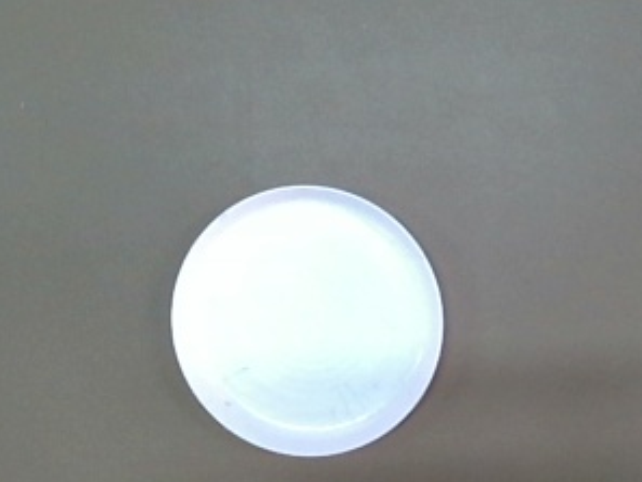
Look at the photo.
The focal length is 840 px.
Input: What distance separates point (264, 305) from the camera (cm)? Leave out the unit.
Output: 58.7
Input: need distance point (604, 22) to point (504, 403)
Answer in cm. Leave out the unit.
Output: 26.4
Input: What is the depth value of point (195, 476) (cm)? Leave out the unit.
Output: 60.0
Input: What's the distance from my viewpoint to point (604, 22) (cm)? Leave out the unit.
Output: 55.7
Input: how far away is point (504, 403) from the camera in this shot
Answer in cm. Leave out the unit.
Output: 56.9
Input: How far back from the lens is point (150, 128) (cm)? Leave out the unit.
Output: 60.0
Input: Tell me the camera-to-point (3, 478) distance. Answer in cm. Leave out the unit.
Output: 61.9
